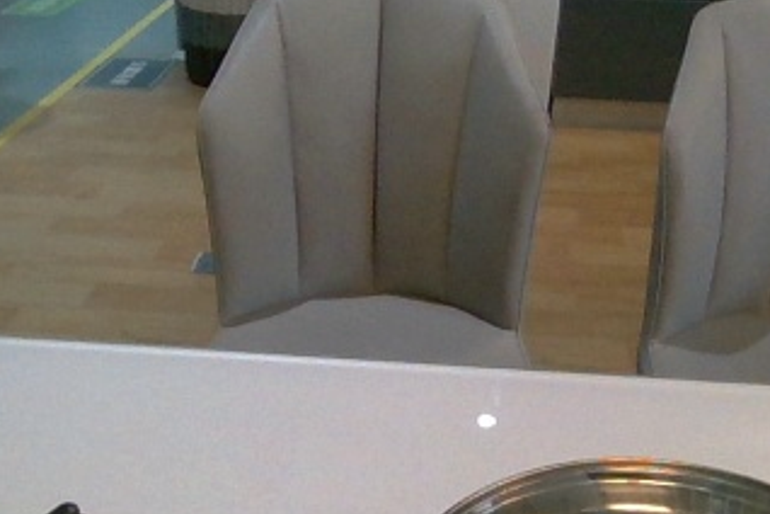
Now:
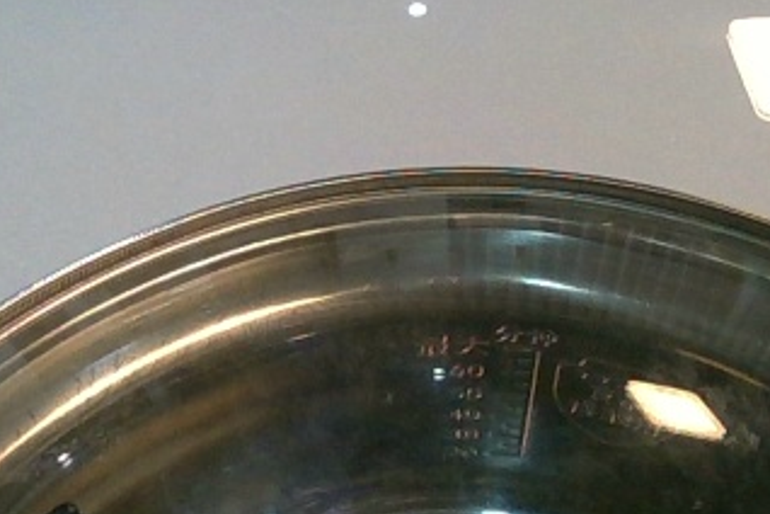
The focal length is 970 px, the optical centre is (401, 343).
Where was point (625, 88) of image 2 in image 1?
[713, 465]
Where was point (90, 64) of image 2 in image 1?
[387, 416]
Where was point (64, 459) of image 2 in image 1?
out of view
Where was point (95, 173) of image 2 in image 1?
[397, 476]
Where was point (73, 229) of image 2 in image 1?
[387, 505]
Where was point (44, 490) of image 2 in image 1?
out of view
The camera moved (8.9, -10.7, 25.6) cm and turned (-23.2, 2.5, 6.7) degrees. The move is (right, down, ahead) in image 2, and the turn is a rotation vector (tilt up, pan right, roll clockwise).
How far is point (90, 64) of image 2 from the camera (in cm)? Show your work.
In image 1: (387, 416)
Lens distortion: small
Without the rotation = (387, 416) rotated by (23.2, -2.5, -6.7) degrees = (327, 16)
Shift in x = 327 − 90 = 237 px
Pixels from centre = 327 − 401 = -74 px
Depth = (focal length × move right − pixels from centre × move ahead) / shift = (970 × 8.9 − (-74) × 25.6) / 237 = (8633 − (-1894.4)) / 237 = 10527.4 / 237 = 44.4 cm
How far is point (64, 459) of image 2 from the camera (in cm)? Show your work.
In image 1: out of view, so can't triangulate
Depth ≈ 16.9 cm
